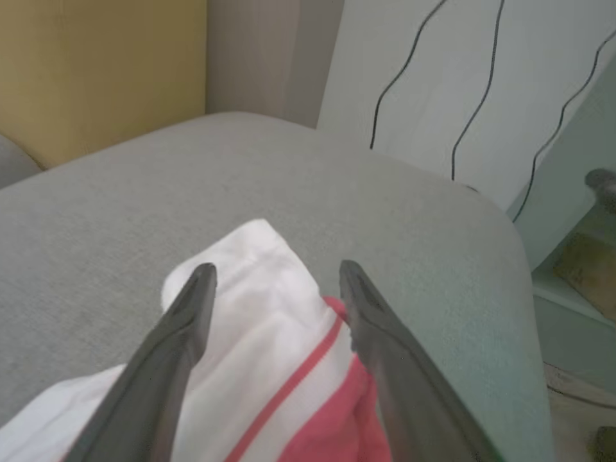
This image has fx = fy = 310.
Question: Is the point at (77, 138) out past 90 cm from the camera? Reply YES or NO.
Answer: NO

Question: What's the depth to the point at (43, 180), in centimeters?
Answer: ~26.2 cm

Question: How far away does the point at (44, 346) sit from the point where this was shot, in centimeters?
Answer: ~14.5 cm

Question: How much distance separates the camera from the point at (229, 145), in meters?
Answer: ~0.396 m

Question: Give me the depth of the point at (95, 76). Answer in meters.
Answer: ~0.402 m

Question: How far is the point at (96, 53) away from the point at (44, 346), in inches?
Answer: ~16.2 in

